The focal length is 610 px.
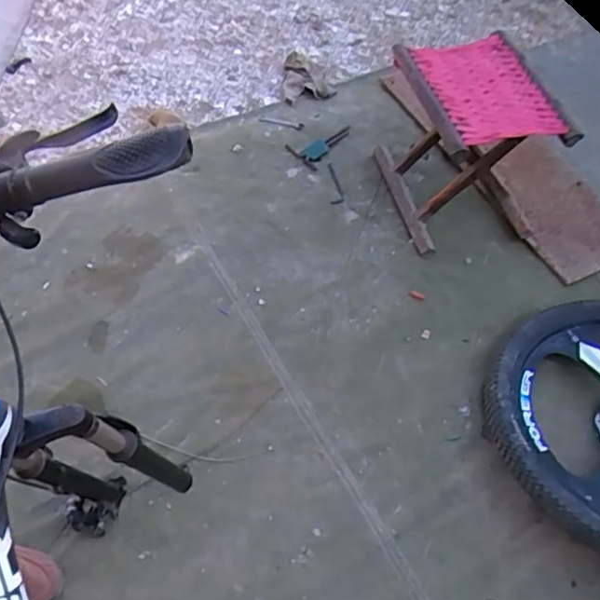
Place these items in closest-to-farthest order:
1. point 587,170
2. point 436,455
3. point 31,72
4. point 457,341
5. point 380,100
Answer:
point 436,455 → point 457,341 → point 587,170 → point 380,100 → point 31,72

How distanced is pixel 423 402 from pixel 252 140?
0.753m

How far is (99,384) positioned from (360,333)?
0.468 meters

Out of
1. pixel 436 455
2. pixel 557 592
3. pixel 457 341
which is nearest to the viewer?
pixel 557 592

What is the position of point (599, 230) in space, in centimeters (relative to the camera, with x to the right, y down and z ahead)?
(59.2, -13.7, 120.3)

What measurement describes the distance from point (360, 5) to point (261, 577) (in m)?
1.380

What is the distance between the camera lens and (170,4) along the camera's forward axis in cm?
182.0

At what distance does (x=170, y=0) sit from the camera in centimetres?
183.8

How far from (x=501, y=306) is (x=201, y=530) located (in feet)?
2.167

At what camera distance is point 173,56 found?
5.349ft

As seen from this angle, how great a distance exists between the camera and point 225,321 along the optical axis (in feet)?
3.697

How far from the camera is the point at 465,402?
103.9 centimetres

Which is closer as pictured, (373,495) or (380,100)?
(373,495)

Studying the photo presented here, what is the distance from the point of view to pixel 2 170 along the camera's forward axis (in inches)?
17.76

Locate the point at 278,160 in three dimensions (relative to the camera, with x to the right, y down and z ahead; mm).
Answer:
(-49, -310, 1356)

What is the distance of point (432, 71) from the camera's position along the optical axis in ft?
3.405

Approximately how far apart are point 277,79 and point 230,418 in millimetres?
858

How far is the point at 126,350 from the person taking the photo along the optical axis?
1.096 meters

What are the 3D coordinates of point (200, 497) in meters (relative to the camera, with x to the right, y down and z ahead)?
(-0.155, 0.308, 0.958)

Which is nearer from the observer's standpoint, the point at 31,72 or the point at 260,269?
the point at 260,269

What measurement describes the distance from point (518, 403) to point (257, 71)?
3.395 feet

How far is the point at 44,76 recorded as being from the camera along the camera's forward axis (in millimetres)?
1566

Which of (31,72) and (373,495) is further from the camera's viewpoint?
(31,72)
